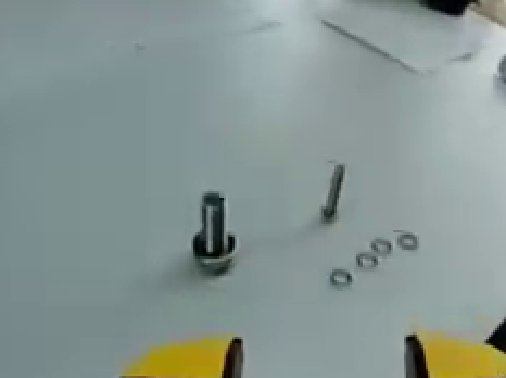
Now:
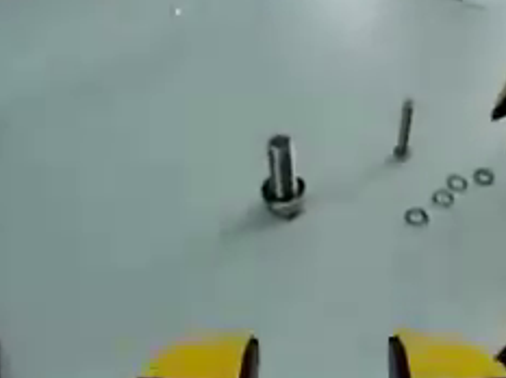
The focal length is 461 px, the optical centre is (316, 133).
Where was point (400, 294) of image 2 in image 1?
[326, 351]
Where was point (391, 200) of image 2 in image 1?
[318, 261]
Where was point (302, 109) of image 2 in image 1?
[234, 163]
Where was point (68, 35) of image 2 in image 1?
[8, 60]
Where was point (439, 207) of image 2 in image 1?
[363, 269]
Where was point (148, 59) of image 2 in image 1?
[86, 96]
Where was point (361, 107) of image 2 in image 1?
[292, 165]
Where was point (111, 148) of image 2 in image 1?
[45, 185]
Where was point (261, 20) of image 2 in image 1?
[199, 67]
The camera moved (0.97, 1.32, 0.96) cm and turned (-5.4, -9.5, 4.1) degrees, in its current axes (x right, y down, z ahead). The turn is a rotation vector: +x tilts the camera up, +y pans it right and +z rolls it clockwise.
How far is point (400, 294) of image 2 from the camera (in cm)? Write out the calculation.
In image 1: (326, 351)
Lens distortion: too large to triangulate
Depth by eye ~ 31.1 cm
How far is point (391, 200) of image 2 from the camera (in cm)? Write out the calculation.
In image 1: (318, 261)
Lens distortion: small
With the camera's turn undone = (318, 261) rotated by (5.4, 9.5, -4.1) degrees = (402, 214)
Shift in y = 214 - 200 = 14 px
Pixels from centre = 214 - 133 = 81 px
Depth = (focal length * move down - pixels from centre * move ahead) / shift = (461 * 1.32 - 81 * 0.96) / 14 = (608.52 - 77.76) / 14 = 530.76 / 14 = 37.9 cm
